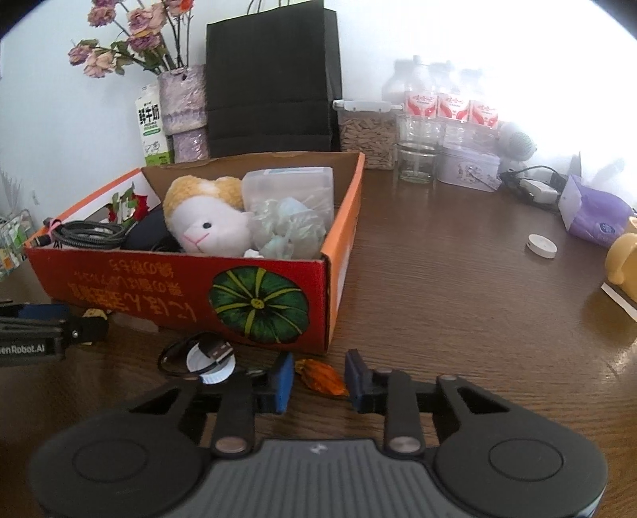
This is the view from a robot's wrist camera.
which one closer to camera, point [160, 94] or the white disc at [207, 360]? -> The white disc at [207, 360].
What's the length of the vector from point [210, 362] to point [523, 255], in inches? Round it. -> 13in.
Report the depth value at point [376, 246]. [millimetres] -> 286mm.
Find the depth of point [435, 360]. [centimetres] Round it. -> 18cm.
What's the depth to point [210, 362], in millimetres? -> 163mm.
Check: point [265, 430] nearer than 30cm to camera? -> Yep.
